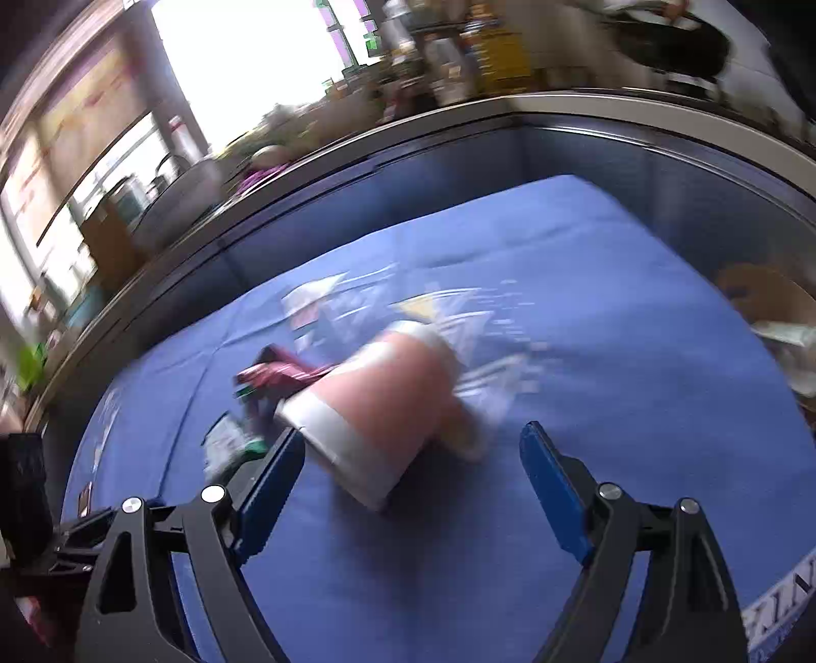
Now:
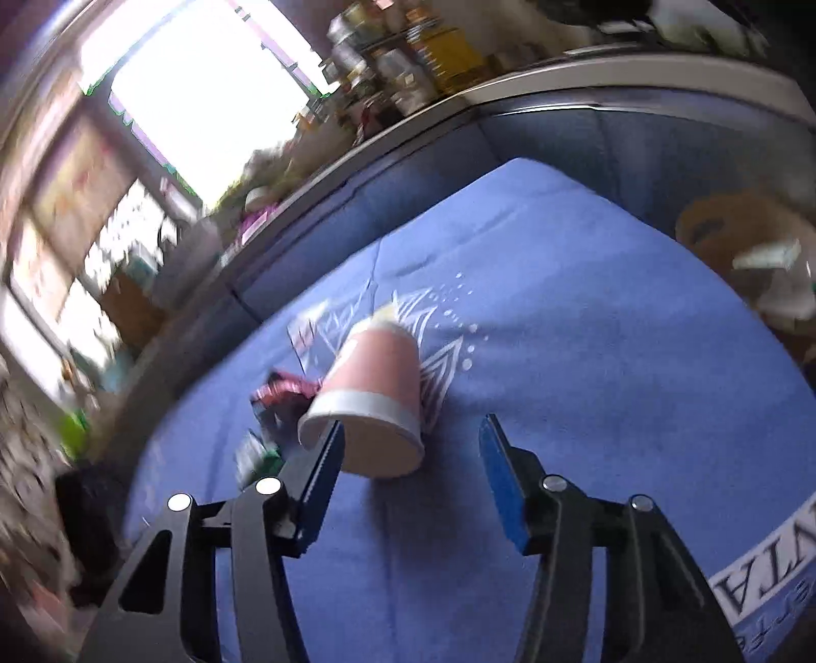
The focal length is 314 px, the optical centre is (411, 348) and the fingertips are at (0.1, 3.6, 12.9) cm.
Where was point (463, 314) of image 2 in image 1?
[521, 327]
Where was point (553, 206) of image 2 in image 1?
[611, 235]
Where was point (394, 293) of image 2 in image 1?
[428, 286]
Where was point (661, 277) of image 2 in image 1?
[718, 332]
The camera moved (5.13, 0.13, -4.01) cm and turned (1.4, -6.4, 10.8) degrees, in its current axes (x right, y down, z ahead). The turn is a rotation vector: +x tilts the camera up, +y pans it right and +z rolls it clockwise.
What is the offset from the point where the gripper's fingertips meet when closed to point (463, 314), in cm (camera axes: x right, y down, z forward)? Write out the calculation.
In image 1: (521, 327)
Lens distortion: small
Corrected for the turn = (521, 327) rotated by (-1.4, 6.4, -10.8) degrees = (556, 309)
Shift in x = 556 − 463 = 93 px
Pixels from centre = 556 − 411 = 145 px
Depth = (focal length × move right − pixels from centre × move ahead) / shift = (314 × 5.13 − 145 × (-4.01)) / 93 = (1610.82 − (-581.45)) / 93 = 2192.27 / 93 = 23.6 cm
Right of the camera = (x − centre x) × depth / focal length = (463 − 411) × 23.6 / 314 = 3.9 cm
Down from the camera = (y − centre y) × depth / focal length = (314 − 348) × 23.6 / 314 = -2.6 cm
Offset = (right, down, depth) − fingertips = (3.9, -2.6, 23.6) − (0.1, 3.6, 12.9) = (3.8, -6.2, 10.7) cm
Between the fingers? no
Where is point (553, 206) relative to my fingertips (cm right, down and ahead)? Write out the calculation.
In image 1: (611, 235)
Lens distortion: too large to triangulate
Depth ≈ 25.3 cm
Right of the camera ≈ 13.4 cm
Down from the camera ≈ -13.4 cm
Offset = (right, down, depth) − fingertips = (13.4, -13.4, 25.3) − (0.1, 3.6, 12.9) = (13.3, -17.0, 12.4) cm
Between the fingers? no
